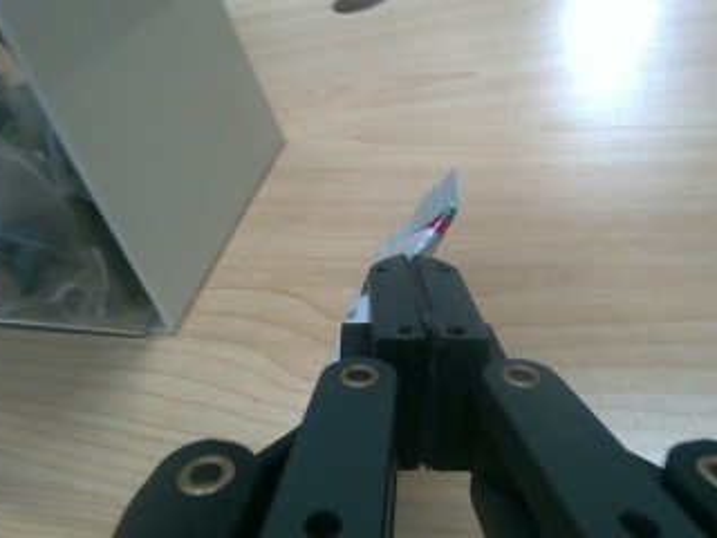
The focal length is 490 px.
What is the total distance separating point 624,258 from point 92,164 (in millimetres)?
181

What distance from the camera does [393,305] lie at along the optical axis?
9.1cm

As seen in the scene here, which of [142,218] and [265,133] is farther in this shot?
[265,133]

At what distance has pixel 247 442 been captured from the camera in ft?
0.528

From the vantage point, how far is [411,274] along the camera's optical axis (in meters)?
0.109

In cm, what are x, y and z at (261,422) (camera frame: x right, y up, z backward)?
(-3.3, -5.2, -16.4)

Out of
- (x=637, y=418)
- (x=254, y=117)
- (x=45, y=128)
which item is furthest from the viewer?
(x=254, y=117)

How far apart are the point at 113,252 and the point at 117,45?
7.2cm

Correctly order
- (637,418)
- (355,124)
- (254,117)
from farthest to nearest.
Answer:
(355,124) > (254,117) > (637,418)

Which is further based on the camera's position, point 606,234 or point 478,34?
point 478,34

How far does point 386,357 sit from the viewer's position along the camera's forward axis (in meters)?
0.080

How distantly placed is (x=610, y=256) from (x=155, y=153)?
17.0 cm

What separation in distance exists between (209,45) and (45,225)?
103 millimetres

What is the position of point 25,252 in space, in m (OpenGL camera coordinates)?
(-0.105, 0.005, -0.155)

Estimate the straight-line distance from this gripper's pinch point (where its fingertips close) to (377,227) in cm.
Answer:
9.7

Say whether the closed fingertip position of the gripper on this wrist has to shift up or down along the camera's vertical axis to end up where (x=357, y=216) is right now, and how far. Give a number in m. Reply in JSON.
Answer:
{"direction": "up", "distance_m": 0.030}

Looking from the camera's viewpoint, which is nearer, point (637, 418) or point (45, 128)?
point (637, 418)

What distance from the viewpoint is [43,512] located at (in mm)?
165

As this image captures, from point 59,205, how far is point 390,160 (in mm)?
139

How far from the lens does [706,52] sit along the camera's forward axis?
0.722ft

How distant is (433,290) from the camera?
0.095m

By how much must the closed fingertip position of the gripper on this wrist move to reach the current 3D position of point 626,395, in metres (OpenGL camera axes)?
(0.066, -0.030, -0.026)

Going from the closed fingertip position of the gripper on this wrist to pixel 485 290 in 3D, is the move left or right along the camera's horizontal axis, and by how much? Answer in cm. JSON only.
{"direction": "right", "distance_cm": 3.4}

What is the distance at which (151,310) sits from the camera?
19.8cm

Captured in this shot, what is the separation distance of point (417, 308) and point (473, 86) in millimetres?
200

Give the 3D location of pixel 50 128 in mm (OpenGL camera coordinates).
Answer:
(-100, 46, -160)

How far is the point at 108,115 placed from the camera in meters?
0.165
